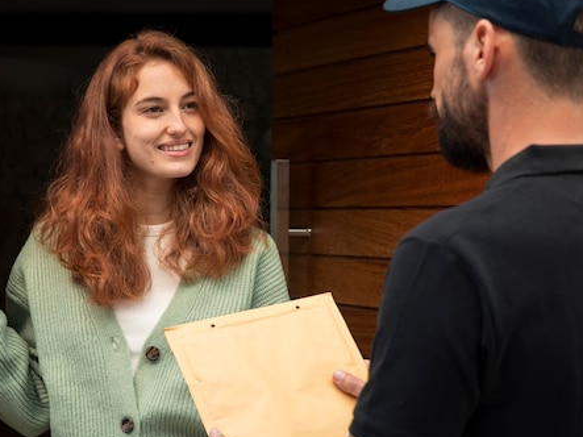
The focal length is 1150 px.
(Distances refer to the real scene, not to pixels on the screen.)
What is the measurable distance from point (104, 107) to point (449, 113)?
130cm

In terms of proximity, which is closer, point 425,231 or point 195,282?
point 425,231

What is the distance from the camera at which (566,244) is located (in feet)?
3.88

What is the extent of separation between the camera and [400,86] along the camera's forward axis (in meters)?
3.21

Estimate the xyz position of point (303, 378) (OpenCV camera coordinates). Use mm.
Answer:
(19, 262, 1883)

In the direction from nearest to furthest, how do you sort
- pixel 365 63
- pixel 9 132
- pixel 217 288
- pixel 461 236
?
1. pixel 461 236
2. pixel 217 288
3. pixel 365 63
4. pixel 9 132

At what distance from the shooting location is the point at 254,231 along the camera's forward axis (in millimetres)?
2487

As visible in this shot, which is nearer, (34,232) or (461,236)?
(461,236)

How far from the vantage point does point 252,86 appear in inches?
254

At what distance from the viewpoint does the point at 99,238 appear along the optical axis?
2383mm

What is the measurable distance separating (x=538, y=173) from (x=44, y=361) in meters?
1.38

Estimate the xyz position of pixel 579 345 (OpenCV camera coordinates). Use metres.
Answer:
(0.29, 0.13, 1.18)

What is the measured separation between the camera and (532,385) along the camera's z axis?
117 cm

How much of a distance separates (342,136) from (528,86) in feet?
7.27

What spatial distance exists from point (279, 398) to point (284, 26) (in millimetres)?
2072

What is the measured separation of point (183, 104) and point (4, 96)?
4.27 metres

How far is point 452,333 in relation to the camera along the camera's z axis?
1.13 metres

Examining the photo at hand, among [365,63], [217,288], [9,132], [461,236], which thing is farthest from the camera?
[9,132]

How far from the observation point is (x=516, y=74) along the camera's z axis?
1.25 meters

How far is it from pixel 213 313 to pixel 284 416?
55 cm

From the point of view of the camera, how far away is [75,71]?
21.4 ft

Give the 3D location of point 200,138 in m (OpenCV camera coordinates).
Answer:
(-0.19, -0.17, 2.44)

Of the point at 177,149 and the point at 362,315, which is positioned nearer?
the point at 177,149
